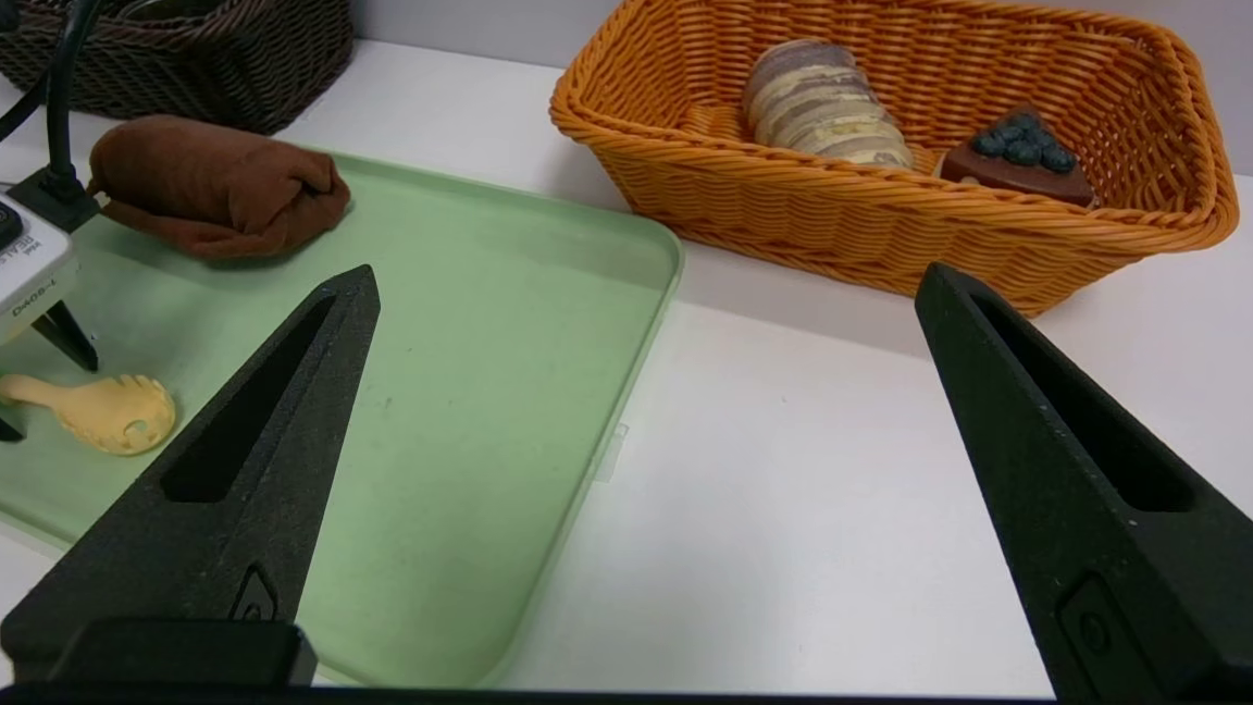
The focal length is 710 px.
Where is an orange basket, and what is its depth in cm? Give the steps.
Position in the image: (861, 226)
Endpoints: (550, 103), (1235, 185)
Apparent size = sqrt((1235 - 550)**2 + (185 - 103)**2) = 690 px
Physical size ~ 29.5 cm
Depth = focal length * physical size / apparent size = 710 * 29.5 / 690 = 30.4 cm
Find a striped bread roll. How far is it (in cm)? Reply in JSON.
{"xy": [823, 101], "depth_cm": 38.6}
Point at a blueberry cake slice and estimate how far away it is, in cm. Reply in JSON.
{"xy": [1019, 155], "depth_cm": 34.3}
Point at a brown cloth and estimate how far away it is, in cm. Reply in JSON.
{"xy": [214, 183], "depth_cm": 37.3}
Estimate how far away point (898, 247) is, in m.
0.338
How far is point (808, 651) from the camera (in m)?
0.255
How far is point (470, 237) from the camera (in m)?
0.416
